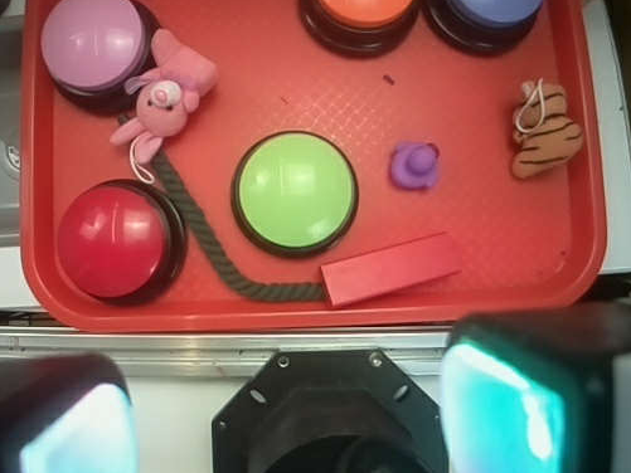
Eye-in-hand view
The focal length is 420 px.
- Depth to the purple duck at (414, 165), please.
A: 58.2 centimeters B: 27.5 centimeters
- B: 27.5 centimeters
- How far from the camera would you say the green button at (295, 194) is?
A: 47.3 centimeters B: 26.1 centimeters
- B: 26.1 centimeters
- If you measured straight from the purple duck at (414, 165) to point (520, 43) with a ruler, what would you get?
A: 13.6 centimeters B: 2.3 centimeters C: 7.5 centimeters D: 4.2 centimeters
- A: 13.6 centimeters
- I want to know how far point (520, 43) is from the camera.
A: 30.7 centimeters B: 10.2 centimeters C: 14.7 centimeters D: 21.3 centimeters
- A: 30.7 centimeters
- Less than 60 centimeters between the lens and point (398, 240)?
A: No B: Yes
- B: Yes
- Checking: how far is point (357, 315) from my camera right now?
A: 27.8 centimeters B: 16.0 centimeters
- A: 27.8 centimeters
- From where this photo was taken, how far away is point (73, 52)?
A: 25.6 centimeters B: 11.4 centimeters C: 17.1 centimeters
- A: 25.6 centimeters
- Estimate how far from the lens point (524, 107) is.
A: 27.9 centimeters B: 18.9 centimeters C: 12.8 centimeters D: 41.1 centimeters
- A: 27.9 centimeters
